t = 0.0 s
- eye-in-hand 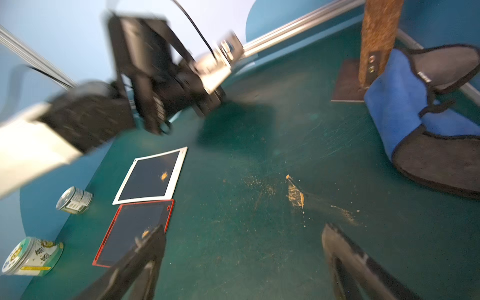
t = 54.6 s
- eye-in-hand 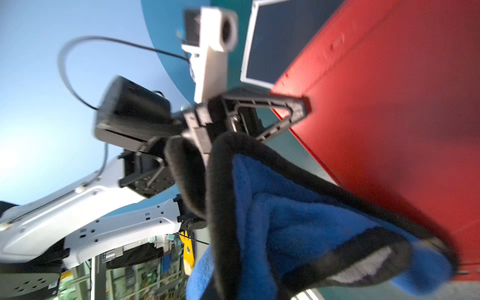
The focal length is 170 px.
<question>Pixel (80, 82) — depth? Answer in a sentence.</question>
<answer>Pixel (80, 82) lies at roughly 47.7 centimetres from the camera.</answer>
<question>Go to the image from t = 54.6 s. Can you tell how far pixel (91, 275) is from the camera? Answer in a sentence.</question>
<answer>The estimated depth of pixel (91, 275) from the camera is 70.8 centimetres.</answer>
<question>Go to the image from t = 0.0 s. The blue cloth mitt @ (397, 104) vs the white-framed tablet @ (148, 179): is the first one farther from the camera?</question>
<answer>No.</answer>
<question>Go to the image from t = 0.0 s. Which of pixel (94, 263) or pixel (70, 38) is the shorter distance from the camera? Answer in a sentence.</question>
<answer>Between pixel (94, 263) and pixel (70, 38), the one closer to the camera is pixel (94, 263).</answer>
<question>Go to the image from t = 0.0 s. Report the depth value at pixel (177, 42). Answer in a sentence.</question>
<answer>The distance from the camera to pixel (177, 42) comes out to 23.2 centimetres.</answer>
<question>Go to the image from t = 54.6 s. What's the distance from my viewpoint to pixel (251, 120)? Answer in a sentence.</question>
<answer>The camera sees pixel (251, 120) at a depth of 17.1 centimetres.</answer>
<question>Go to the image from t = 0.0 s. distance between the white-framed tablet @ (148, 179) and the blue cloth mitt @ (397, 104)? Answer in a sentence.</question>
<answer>Between the white-framed tablet @ (148, 179) and the blue cloth mitt @ (397, 104), the distance is 63.3 centimetres.</answer>
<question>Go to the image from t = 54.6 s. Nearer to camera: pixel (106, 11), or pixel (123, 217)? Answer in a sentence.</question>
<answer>In the depth comparison of pixel (106, 11) and pixel (123, 217), the closer one is pixel (123, 217).</answer>
